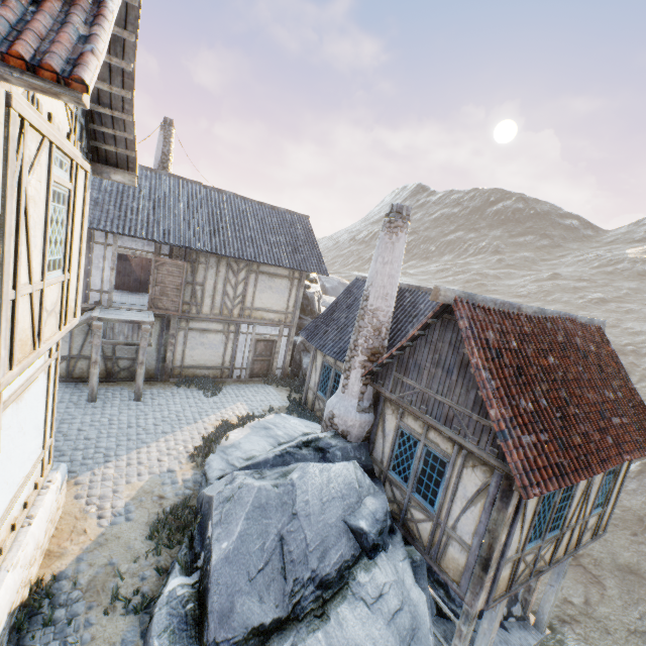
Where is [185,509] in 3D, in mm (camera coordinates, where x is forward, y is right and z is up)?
(7484, -3193, -4315)

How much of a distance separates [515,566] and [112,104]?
11.9 meters

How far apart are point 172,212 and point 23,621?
12.6 meters

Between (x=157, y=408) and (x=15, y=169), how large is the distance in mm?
10055

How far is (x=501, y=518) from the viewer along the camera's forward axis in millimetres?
6078

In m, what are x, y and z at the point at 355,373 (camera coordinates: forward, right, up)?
(9.27, 0.94, -1.46)

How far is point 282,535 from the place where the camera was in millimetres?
6082

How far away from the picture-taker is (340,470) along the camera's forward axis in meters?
7.78

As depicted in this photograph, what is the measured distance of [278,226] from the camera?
16.7m

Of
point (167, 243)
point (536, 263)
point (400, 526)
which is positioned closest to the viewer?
point (400, 526)

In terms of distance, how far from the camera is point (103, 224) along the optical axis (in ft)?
37.5

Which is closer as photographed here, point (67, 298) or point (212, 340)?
point (67, 298)

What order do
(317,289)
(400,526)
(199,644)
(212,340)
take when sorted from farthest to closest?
1. (317,289)
2. (212,340)
3. (400,526)
4. (199,644)

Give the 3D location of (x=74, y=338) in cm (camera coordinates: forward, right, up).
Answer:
(1206, -929, -58)

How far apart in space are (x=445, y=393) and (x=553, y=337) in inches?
149

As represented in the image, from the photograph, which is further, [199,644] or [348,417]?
[348,417]

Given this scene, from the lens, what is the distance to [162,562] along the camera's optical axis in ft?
20.1

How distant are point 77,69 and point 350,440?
9.03 metres

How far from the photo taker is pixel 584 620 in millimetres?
16359

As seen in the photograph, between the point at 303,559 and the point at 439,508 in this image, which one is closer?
the point at 303,559

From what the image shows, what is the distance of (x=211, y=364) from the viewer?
14906 mm

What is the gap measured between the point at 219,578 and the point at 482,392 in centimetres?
555

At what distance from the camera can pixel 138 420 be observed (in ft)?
35.1
